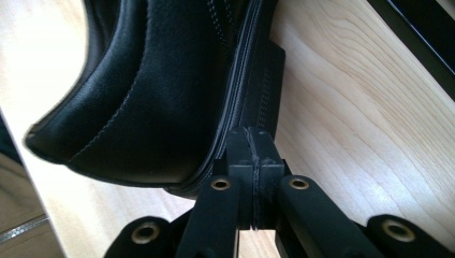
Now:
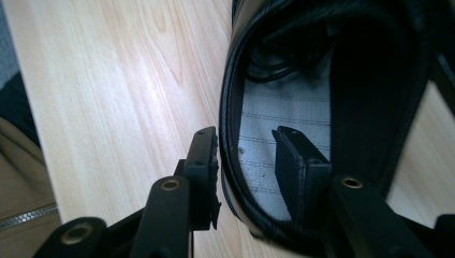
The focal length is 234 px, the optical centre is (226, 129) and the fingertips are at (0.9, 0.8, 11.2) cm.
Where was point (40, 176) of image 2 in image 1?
[26, 192]
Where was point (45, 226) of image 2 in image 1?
[37, 238]
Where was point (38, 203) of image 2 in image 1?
[25, 217]
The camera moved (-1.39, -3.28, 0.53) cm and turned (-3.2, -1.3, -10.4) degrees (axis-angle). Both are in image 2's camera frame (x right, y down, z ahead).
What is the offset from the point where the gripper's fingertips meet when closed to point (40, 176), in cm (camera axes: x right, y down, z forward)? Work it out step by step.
In image 1: (26, 192)
Lens distortion: small
With the camera's turn undone = (26, 192) rotated by (3.2, 1.3, 10.4) degrees = (30, 142)
Disparity in y = 142 - 176 = -34 px
Pixels from centre = 142 - 129 = 13 px
Depth = (focal length * move down - pixels from centre * move ahead) / disparity = (234 * (-3.28) - 13 * 0.53) / (-34) = (-767.52 - 6.89) / (-34) = -774.41 / (-34) = 22.8 cm
Right of the camera ≈ -18.4 cm
Down from the camera ≈ 4.7 cm
From the fingertips = (right, down, depth) - fingertips = (-18.4, 4.7, 22.8) - (0.9, 0.8, 11.2) = (-19.3, 3.9, 11.6) cm
If I closed now, would that point be between the fingertips? no
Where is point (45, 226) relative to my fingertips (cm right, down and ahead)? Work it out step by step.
In image 1: (37, 238)
Lens distortion: small
With the camera's turn undone = (37, 238) rotated by (3.2, 1.3, 10.4) degrees = (35, 187)
Disparity in y = 187 - 226 = -39 px
Pixels from centre = 187 - 129 = 58 px
Depth = (focal length * move down - pixels from centre * move ahead) / disparity = (234 * (-3.28) - 58 * 0.53) / (-39) = (-767.52 - 30.74) / (-39) = -798.26 / (-39) = 20.5 cm
Right of the camera ≈ -16.1 cm
Down from the camera ≈ 8.6 cm
From the fingertips = (right, down, depth) - fingertips = (-16.1, 8.6, 20.5) - (0.9, 0.8, 11.2) = (-17.0, 7.8, 9.3) cm
If I closed now, would that point be between the fingertips? no
